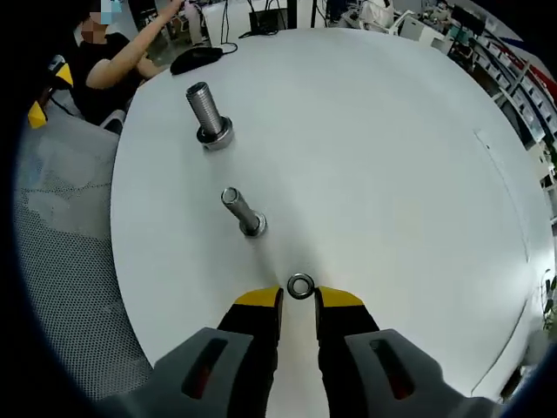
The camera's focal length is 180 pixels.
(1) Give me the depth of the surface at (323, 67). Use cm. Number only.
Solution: 23.1
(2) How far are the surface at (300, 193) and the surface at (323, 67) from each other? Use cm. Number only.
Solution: 23.6
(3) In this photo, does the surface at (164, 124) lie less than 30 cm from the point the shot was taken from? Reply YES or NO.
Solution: YES
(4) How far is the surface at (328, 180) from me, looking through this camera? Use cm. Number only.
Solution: 15.9
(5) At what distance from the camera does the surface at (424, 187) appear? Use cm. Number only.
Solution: 15.7
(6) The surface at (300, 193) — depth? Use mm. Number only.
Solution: 155
